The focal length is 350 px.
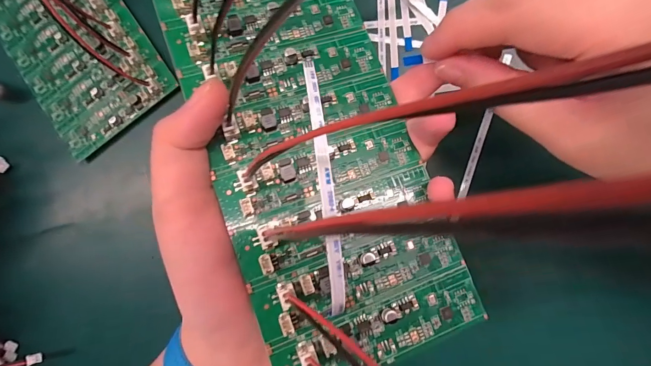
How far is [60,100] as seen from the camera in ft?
0.73

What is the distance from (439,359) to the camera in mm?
186

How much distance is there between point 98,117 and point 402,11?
198 millimetres

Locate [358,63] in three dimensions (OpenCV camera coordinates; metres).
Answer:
(0.015, -0.052, 0.153)

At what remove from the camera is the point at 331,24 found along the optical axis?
0.506 ft

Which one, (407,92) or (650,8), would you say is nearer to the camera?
(650,8)

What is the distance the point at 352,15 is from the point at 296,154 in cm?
7.1

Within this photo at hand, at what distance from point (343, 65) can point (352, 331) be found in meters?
0.11

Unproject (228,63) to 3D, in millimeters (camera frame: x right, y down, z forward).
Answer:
(-38, -47, 138)

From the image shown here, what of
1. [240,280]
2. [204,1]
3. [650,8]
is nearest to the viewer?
[650,8]

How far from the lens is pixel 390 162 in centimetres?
14.5

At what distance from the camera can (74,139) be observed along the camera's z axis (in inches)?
8.64

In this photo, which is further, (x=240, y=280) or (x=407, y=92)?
(x=407, y=92)

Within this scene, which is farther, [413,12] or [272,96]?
[413,12]

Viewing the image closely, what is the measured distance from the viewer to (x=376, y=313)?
0.430 feet

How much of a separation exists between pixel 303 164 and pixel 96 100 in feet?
0.54

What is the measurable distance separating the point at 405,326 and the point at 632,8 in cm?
11.6

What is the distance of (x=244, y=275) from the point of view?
12.5 cm

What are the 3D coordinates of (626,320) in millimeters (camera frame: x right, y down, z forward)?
(159, 73, 185)

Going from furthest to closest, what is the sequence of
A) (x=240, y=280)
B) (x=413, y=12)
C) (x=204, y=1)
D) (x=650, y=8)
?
(x=413, y=12), (x=204, y=1), (x=240, y=280), (x=650, y=8)

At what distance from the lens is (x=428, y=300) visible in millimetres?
135

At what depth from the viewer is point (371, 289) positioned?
13.3cm

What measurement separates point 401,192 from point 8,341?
26.9cm
